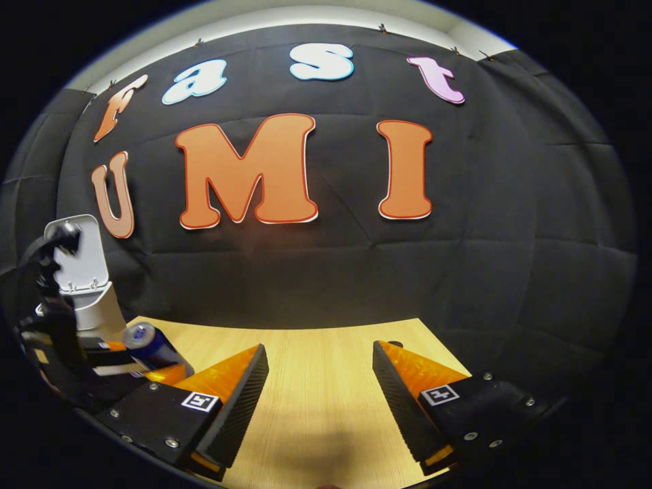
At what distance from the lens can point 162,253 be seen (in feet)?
1.661

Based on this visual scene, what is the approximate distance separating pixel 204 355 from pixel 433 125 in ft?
3.272

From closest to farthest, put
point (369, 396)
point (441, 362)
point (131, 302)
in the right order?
point (369, 396), point (441, 362), point (131, 302)

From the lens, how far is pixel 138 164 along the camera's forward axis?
1.395 ft

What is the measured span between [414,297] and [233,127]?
0.760 metres

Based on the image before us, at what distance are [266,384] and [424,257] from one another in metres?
0.562

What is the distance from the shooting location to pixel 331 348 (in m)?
0.532

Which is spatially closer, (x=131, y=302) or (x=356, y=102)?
(x=356, y=102)

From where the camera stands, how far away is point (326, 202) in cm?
52.0

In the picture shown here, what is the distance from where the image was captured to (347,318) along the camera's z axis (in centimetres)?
62.5

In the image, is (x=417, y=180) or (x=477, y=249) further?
(x=477, y=249)

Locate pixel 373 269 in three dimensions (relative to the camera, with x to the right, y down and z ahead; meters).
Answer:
(0.132, 0.079, 0.583)

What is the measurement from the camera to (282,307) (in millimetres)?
594

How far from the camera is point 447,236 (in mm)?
579

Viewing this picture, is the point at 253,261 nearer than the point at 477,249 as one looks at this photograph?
Yes

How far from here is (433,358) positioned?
440 millimetres

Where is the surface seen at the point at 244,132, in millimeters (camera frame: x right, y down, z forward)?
(-197, -324, 452)

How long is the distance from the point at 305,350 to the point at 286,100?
762mm

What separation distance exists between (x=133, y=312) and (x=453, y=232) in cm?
118.3

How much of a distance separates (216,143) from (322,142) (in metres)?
0.269

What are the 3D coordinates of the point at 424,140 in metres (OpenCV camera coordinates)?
(0.283, -0.333, 0.508)

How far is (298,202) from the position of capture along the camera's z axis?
1.664 ft

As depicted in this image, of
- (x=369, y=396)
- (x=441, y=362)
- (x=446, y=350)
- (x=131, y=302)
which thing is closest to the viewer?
(x=369, y=396)
